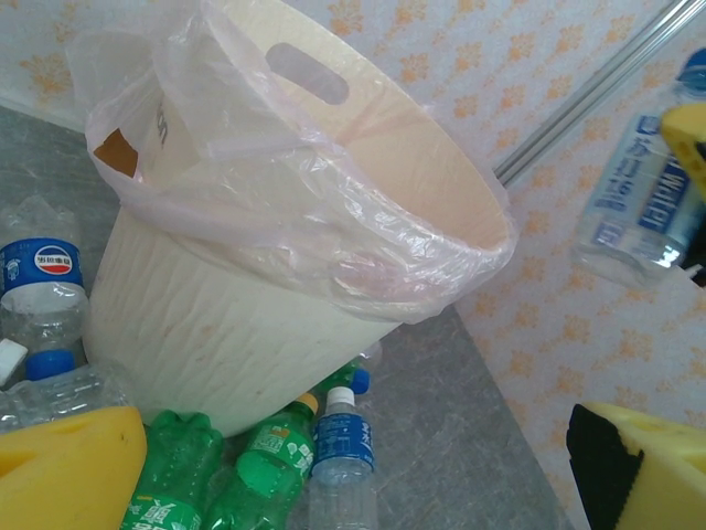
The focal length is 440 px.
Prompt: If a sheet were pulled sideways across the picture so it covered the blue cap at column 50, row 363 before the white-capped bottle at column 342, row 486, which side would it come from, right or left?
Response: Left

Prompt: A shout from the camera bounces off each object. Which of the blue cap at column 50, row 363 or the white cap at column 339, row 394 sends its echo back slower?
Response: The white cap

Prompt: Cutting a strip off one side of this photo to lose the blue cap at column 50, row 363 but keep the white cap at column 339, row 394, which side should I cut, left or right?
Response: Left

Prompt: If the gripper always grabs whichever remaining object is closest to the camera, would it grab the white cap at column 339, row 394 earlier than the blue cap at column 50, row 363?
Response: No

